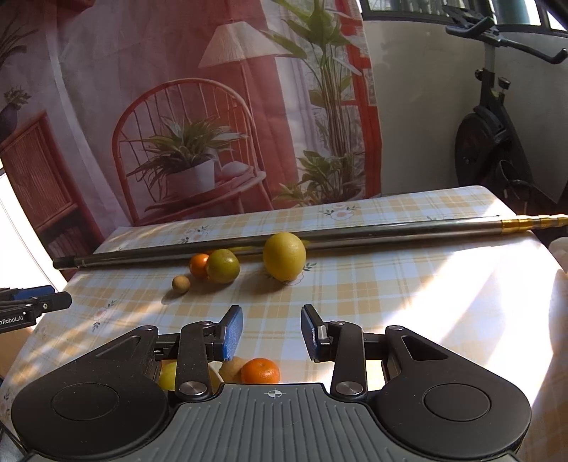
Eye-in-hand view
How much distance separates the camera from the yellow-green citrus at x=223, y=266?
Roughly 13.5 in
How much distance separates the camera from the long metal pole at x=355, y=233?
Roughly 13.8 in
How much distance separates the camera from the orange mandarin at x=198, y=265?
Roughly 14.6 in
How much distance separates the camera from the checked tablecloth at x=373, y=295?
Roughly 11.4 in
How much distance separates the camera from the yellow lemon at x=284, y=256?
Roughly 12.6 in
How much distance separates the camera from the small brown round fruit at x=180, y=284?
Roughly 14.0 in
